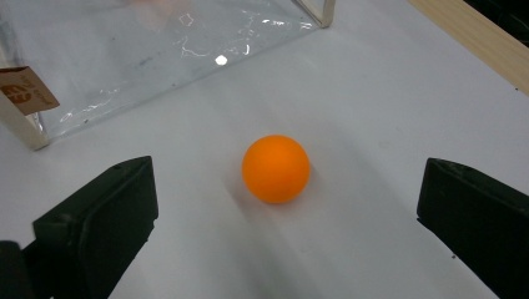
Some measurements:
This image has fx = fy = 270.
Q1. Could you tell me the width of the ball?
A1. 3.9 centimetres

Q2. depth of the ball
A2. 14.4 centimetres

